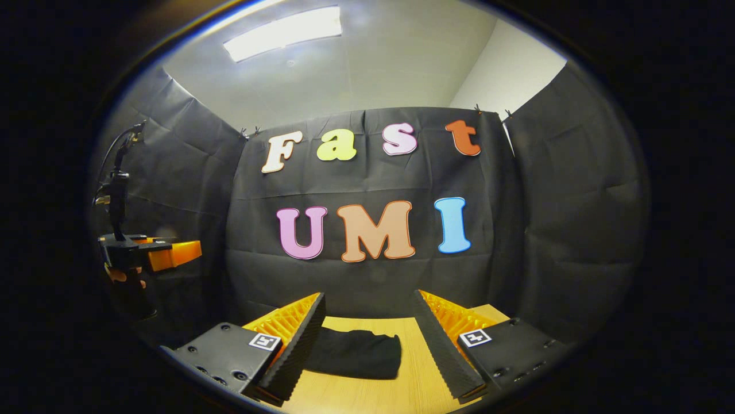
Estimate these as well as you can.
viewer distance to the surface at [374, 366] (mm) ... 391
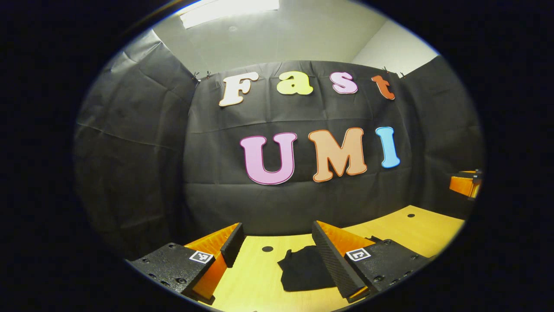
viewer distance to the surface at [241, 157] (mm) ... 764
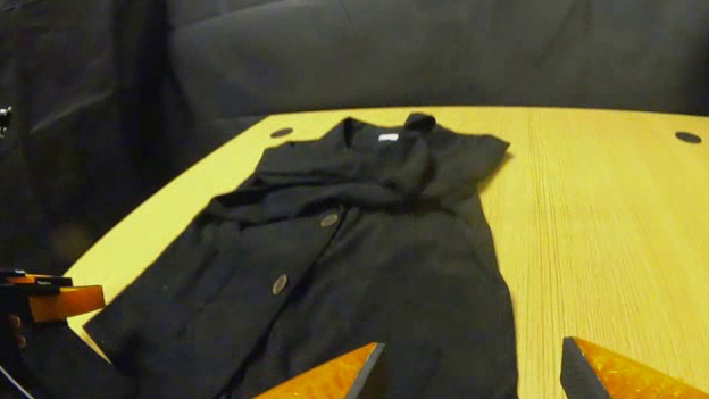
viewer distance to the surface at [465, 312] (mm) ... 258
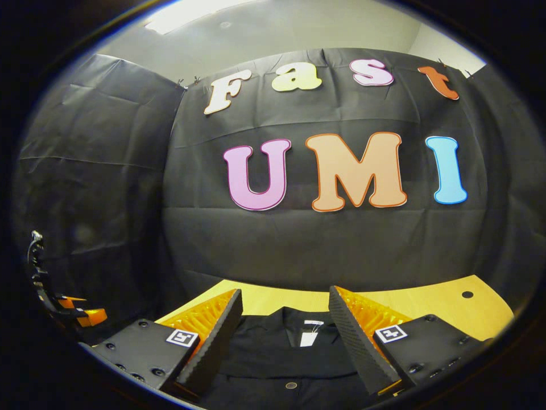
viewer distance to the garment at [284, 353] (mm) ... 259
